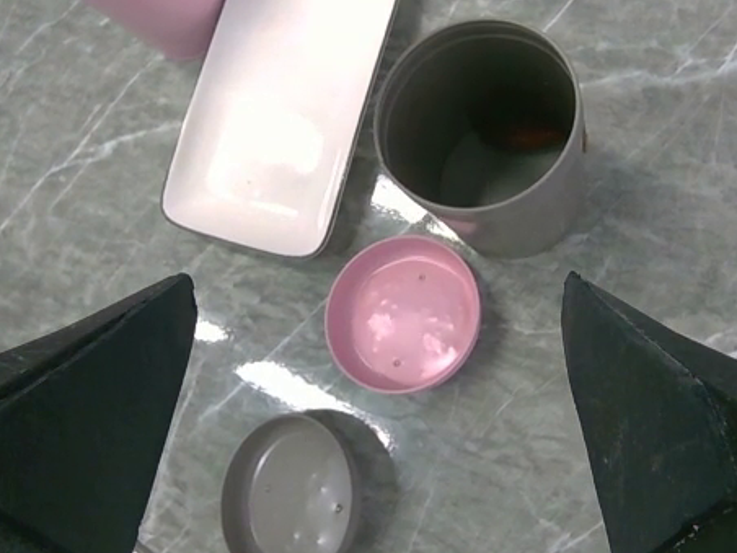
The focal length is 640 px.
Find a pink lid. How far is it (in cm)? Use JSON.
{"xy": [405, 312], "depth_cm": 46.4}
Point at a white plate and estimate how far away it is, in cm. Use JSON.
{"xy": [263, 154], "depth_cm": 52.0}
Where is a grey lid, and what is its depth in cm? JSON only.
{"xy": [292, 483], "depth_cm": 46.4}
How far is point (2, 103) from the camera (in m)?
0.64
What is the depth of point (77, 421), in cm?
9.6
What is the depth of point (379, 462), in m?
0.46
